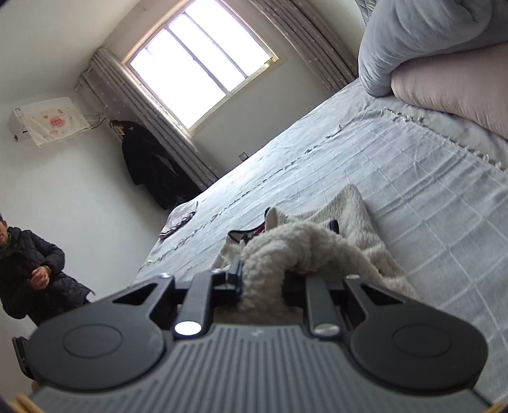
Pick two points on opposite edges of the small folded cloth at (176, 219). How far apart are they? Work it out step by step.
Real size ~ 35.1 cm
Edges: (159, 235), (197, 200)
Apparent size = sqrt((197 - 159)**2 + (235 - 200)**2) = 52 px
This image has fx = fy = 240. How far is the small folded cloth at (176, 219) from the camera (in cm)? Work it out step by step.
Distance = focal length * real size / apparent size = 240 * 35.1 / 52 = 162.0 cm
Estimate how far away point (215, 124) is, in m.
2.506
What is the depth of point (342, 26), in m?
1.642
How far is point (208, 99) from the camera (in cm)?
250.8
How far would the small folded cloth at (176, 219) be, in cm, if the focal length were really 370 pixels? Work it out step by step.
Distance = focal length * real size / apparent size = 370 * 35.1 / 52 = 249.8 cm
